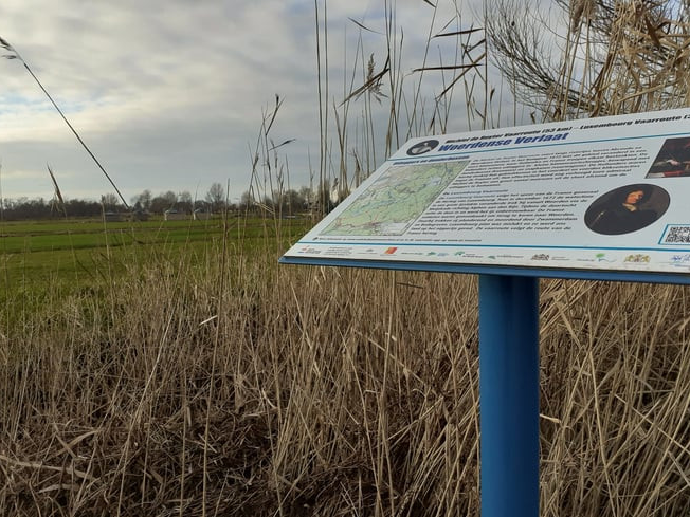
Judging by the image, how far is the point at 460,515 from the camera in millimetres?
1379

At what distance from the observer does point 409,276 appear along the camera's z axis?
1.93 meters

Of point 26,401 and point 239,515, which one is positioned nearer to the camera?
point 239,515

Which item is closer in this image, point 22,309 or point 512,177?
point 512,177

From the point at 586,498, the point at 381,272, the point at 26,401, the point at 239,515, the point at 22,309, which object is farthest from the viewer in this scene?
the point at 22,309

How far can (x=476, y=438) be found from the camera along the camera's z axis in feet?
4.34

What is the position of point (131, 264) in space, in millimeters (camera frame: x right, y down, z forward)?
(-1118, 33, 3139)

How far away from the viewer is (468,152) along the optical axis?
113 cm

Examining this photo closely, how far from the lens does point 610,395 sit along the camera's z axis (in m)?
1.27

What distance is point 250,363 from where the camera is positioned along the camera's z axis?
221 centimetres

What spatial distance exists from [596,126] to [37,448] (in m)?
1.89

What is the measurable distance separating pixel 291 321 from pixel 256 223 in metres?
0.45

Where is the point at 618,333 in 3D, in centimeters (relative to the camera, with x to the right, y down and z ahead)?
(68, 19, 146)

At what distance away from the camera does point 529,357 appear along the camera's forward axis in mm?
975

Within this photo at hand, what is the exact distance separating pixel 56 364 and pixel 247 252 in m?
1.07

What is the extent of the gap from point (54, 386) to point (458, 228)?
1.77 metres

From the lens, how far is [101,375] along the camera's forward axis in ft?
7.61

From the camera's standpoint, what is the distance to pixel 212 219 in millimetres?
2573

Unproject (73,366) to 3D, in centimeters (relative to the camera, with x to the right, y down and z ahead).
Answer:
(-115, 46, 253)

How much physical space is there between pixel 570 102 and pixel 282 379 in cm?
135

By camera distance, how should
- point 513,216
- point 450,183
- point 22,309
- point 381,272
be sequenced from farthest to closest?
point 22,309
point 381,272
point 450,183
point 513,216

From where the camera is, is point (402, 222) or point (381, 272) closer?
point (402, 222)

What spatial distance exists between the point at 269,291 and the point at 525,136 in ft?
6.38
